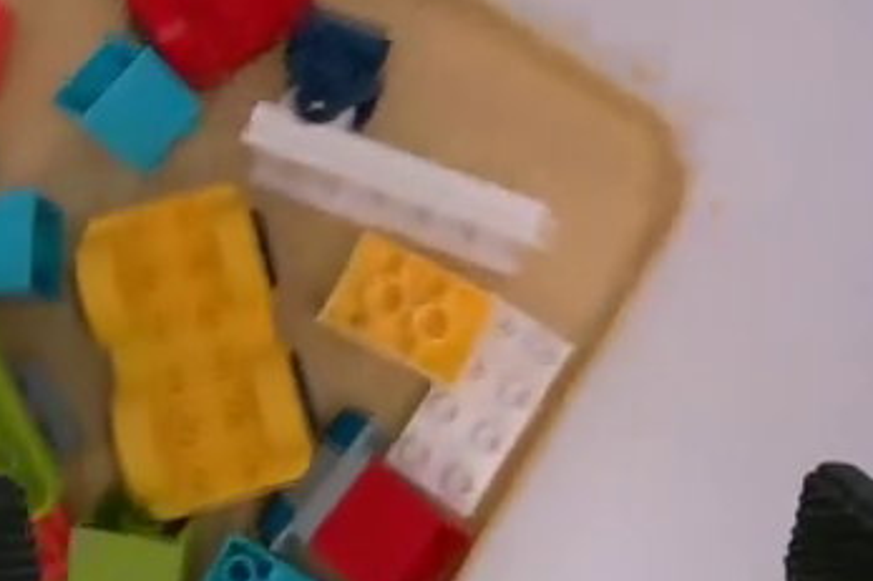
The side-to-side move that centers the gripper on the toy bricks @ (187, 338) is seventy-one millimetres left.
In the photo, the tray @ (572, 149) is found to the right of the gripper.
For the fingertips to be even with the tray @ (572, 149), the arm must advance two hundred forty-nine millimetres.
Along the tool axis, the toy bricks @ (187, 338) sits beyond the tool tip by one hundred eighty-five millimetres.
